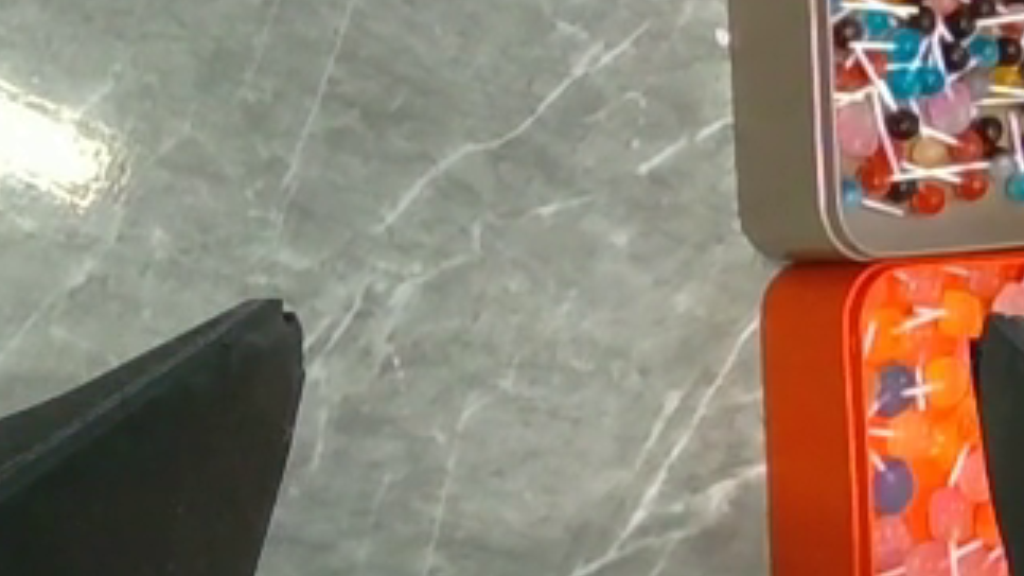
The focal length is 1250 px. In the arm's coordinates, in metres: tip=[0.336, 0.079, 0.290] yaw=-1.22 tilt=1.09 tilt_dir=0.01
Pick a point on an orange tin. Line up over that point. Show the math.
Orange tin: pixel (841, 402)
Going straight down, the gripper lands at: (184, 323)
Offset right in the picture ≈ 0.219 m
Offset up in the picture ≈ -0.026 m
Picture right, in the arm's axes = (cos(yaw), sin(yaw)) = (cos(-1.22), sin(-1.22)) = (0.344, -0.939)
Picture up, in the arm's axes = (-sin(yaw), cos(yaw)) = (0.939, 0.344)
Move = offset right · picture right + offset up · picture up = 0.219 · (0.344, -0.939) + (-0.026) · (0.939, 0.344) = (0.051, -0.215) m
Goal = tip + move = (0.336, 0.079) + (0.051, -0.215) = (0.387, -0.136) m
Length of the move = √(0.051² + (-0.215)²) = 0.221 m
Lined up before moving (within 0.02 m)? 0.221 ≥ 0.02, so no
